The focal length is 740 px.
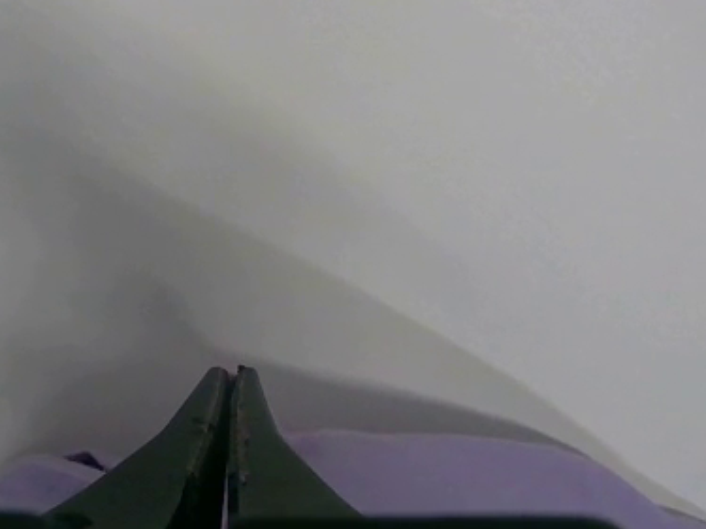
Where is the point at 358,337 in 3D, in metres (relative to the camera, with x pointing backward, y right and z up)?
(-0.222, 0.001, -0.022)

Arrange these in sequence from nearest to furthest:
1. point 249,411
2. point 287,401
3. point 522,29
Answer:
point 249,411, point 287,401, point 522,29

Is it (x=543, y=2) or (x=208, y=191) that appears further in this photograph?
(x=543, y=2)

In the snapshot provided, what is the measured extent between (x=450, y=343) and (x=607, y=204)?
75 mm

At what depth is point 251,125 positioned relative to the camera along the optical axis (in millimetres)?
199

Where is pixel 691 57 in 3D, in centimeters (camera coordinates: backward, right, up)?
(-27.3, 11.5, 7.1)

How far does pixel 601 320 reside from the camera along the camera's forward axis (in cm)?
26.7

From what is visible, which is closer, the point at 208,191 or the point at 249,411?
the point at 249,411

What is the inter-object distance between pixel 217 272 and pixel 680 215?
17.4 cm

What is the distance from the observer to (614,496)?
278 millimetres

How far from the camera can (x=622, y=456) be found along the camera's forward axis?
28.0 centimetres

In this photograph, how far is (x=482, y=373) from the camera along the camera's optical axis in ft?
0.805

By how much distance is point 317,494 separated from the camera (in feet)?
0.279

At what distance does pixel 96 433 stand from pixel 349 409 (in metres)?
0.075

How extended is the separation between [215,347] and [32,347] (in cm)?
4.9

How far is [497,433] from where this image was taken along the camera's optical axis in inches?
9.87

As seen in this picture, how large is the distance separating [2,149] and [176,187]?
4.4 cm

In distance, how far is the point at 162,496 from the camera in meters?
0.081

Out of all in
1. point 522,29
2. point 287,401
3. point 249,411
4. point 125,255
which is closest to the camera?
point 249,411

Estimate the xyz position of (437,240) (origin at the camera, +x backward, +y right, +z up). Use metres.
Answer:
(-0.231, 0.025, 0.007)

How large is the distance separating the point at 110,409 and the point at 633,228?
186mm

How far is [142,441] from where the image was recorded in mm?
193

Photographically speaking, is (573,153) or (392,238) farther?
(573,153)
